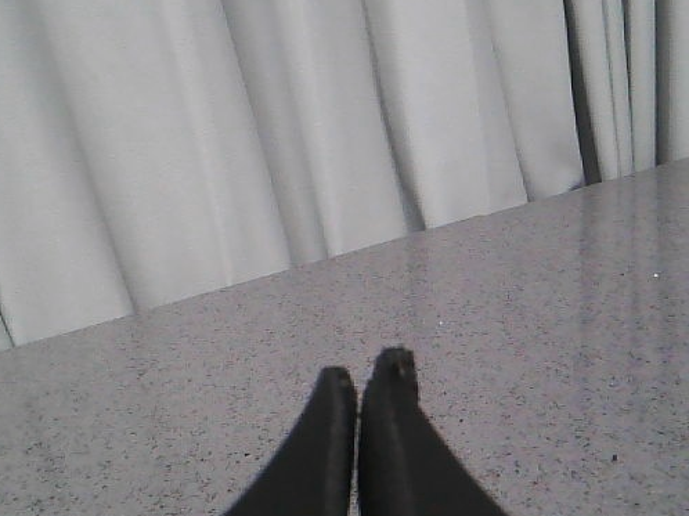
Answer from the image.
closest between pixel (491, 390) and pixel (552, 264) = Pixel (491, 390).
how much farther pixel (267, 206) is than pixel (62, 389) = 115 mm.
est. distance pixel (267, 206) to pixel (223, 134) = 86 mm.
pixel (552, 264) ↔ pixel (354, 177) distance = 210 mm.
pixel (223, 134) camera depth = 608 mm.
